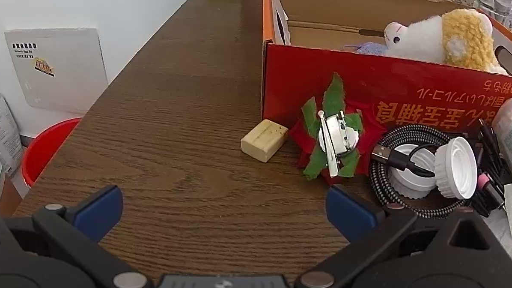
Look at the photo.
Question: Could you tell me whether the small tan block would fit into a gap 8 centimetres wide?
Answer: yes

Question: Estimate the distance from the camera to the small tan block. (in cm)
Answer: 22.3

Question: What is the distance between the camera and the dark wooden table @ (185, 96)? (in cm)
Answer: 29.1

